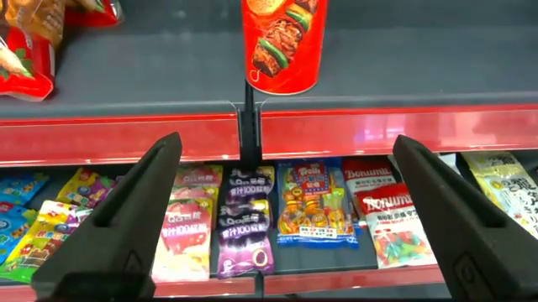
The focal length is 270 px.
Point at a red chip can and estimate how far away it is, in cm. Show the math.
Pixel: (282, 45)
Edge pixels: (245, 47), (321, 47)
Apparent size = 321 - 245 = 76 px
Real size ≈ 5.8 cm
Distance from the camera = focal length × real size / apparent size = 270 × 5.8 / 76 = 20.6 cm
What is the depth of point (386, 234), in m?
0.55
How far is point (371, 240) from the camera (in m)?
0.56
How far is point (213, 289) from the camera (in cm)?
52.0
